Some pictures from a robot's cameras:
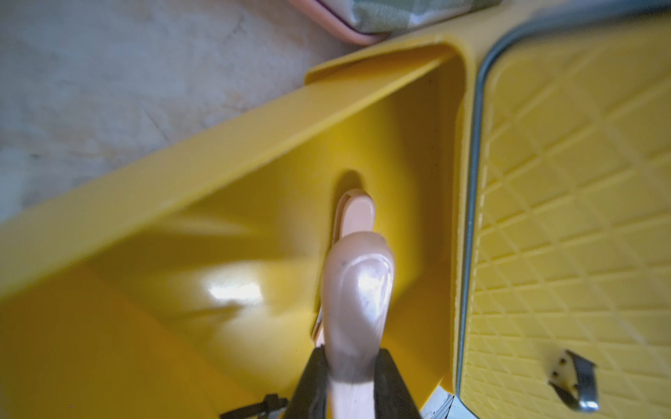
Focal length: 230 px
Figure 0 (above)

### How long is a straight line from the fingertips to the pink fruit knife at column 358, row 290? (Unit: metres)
I estimate 0.036 m.

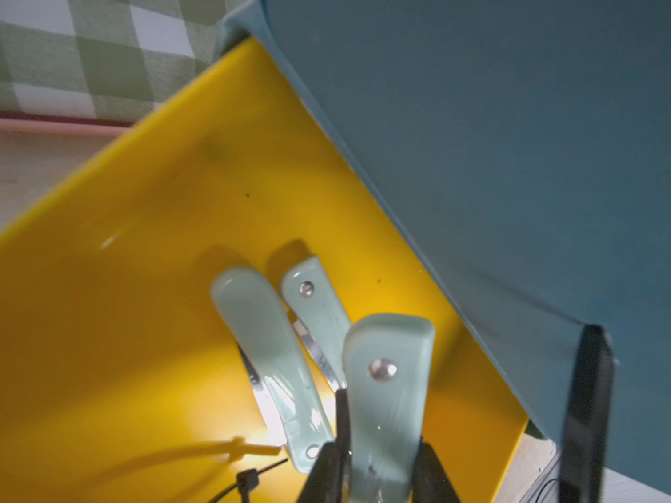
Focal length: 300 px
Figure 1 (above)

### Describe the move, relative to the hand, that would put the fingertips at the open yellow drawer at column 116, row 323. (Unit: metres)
I'd say 0.091 m to the left, 0.027 m up and 0.027 m forward.

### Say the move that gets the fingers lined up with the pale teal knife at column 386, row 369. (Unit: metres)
0.004 m to the right and 0.037 m up.

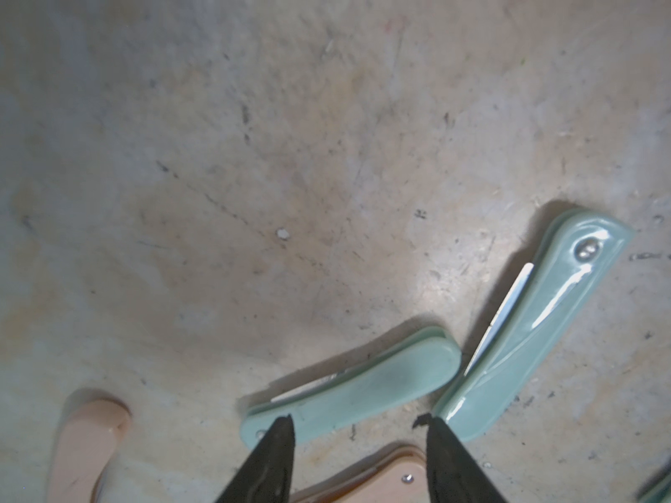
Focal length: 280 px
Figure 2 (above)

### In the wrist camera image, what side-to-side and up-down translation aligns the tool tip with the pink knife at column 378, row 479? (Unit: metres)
Slide 0.013 m to the right and 0.055 m down.

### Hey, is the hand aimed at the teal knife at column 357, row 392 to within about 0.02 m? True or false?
true

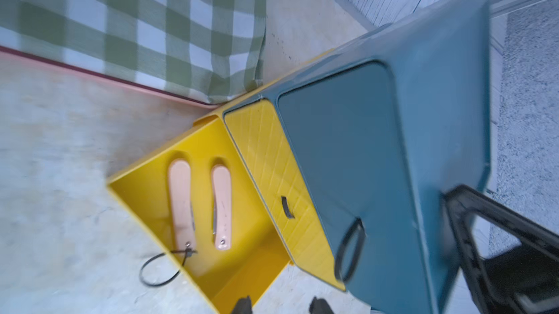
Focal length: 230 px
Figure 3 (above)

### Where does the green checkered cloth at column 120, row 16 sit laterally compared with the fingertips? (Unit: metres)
Around 0.137 m to the left.

